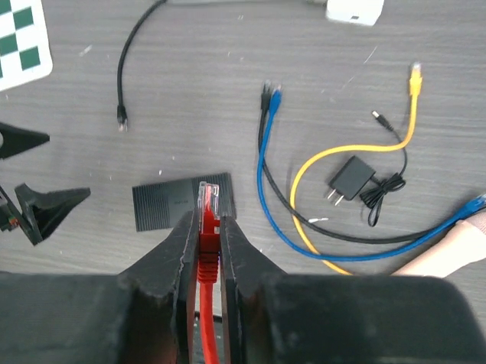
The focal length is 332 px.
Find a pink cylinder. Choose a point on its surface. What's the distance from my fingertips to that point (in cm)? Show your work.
Where the fingertips would meet: at (209, 222), depth: about 14.9 cm
Pink cylinder: at (472, 238), depth: about 38.0 cm
Forward = object depth - fingertip depth = 38.0 - 14.9 = 23.1 cm
Right of the fingertips: about 30.1 cm
Down from the fingertips: about 4.5 cm
Distance = sqrt(forward^2 + right^2 + down^2) = sqrt(23.1^2 + 30.1^2 + 4.5^2) = 38.2 cm
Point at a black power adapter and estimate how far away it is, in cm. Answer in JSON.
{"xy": [349, 180], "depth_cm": 41.8}
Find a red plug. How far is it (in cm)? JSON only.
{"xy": [209, 200], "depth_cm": 14.5}
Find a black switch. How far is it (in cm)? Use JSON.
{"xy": [169, 205], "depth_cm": 45.7}
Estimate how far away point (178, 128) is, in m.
0.487
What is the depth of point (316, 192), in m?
0.447
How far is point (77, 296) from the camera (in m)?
0.032
